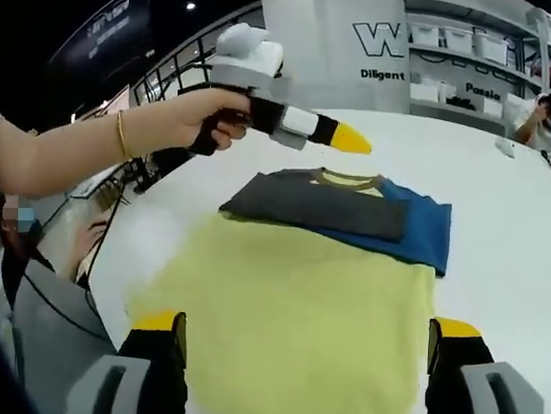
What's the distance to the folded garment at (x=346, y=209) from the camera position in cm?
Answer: 30.7 cm.
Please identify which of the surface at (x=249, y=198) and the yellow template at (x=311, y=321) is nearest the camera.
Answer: The yellow template at (x=311, y=321).
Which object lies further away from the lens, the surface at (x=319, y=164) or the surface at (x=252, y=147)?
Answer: The surface at (x=252, y=147).
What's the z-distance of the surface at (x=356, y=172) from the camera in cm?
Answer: 40.5 cm.
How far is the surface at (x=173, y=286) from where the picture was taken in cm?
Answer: 25.8 cm.
